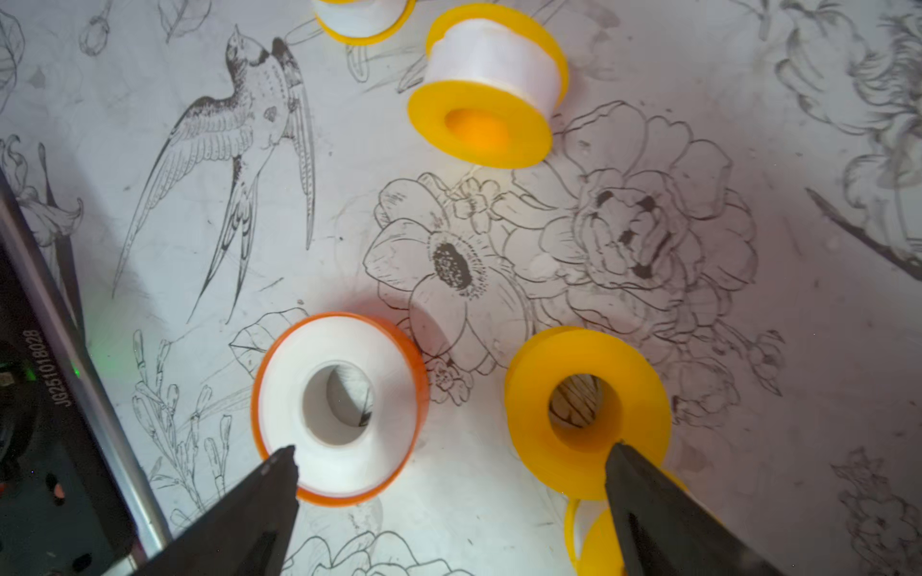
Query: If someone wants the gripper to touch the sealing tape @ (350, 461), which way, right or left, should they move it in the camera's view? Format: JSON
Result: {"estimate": "left"}
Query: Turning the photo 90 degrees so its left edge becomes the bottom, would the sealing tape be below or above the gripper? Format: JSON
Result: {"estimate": "below"}
